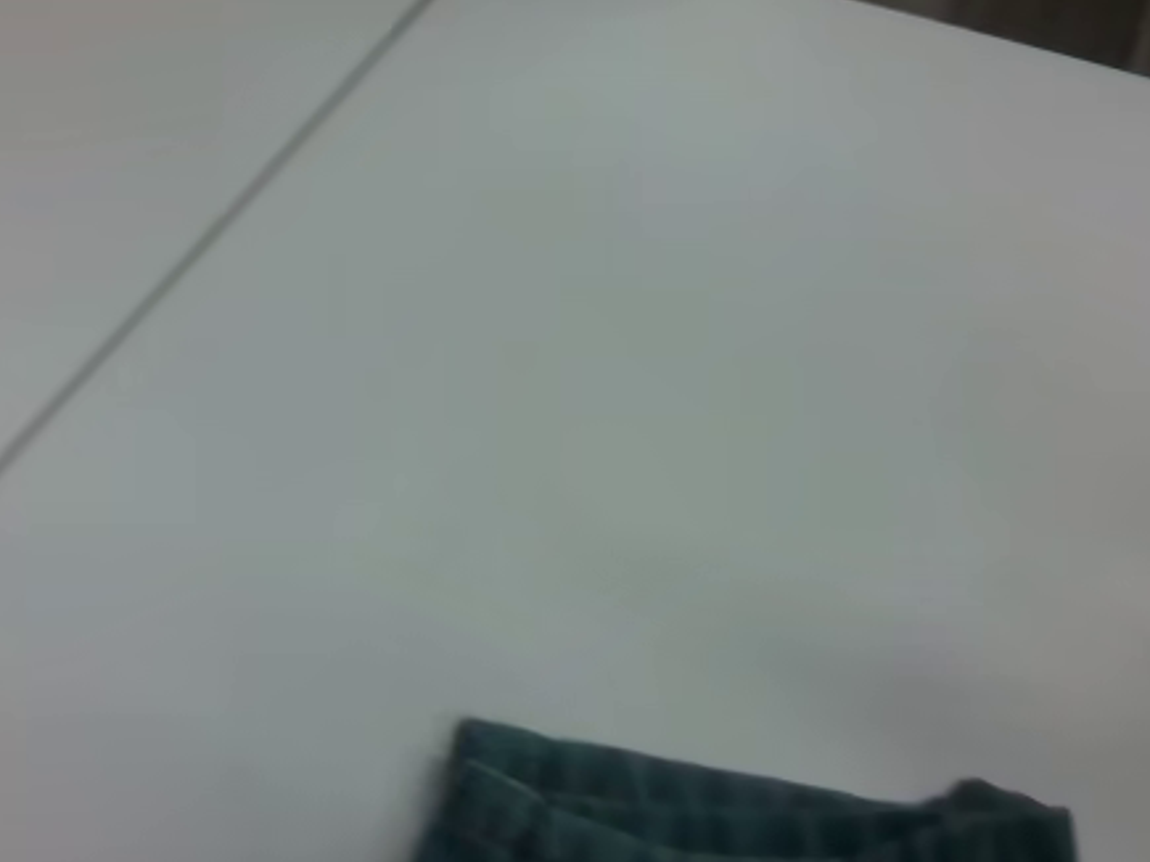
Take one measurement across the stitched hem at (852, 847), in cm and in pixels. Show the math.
True size ≈ 16.9 cm
Endpoints: (450, 829), (1075, 858)
Apparent size = √((1075 − 450)² + (858 − 829)²) = 626 px
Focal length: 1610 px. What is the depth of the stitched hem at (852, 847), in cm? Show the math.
Distance from the camera = focal length × true size / apparent size = 1610 × 16.9 / 626 = 43.5 cm
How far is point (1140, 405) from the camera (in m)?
0.566
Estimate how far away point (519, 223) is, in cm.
62.5
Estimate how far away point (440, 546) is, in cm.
51.7
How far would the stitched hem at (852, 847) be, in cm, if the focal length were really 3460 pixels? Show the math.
Distance from the camera = focal length × true size / apparent size = 3460 × 16.9 / 626 = 93.4 cm
